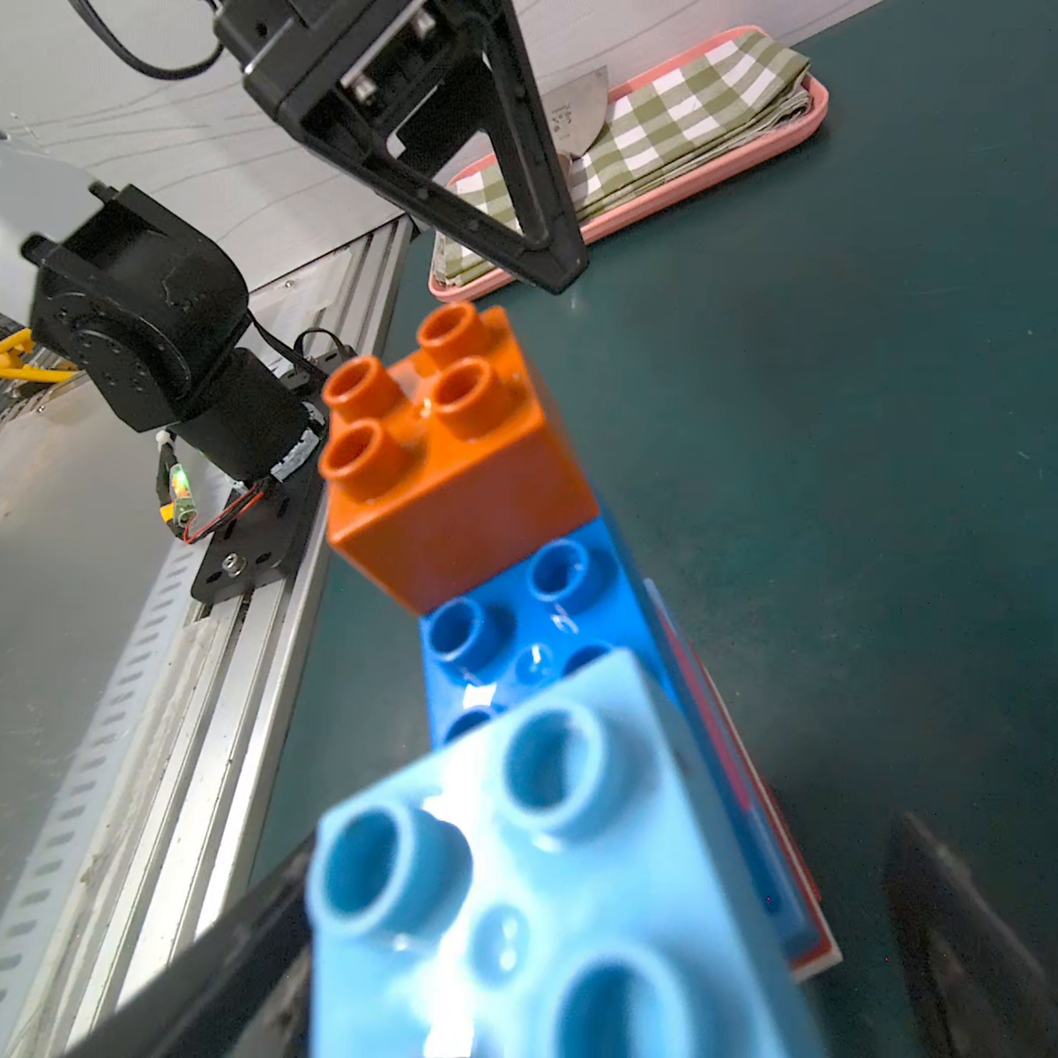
**Question:** Tell me the width of the orange brick located at (449, 465) in the real world. Measure in mm. No need to be exact. Digits only.
**Answer:** 34

**Question:** Work out how far the blue brick located at (525, 607) is from the camera's viewpoint. Measure in mm. No need to be exact. Digits only.
**Answer:** 83

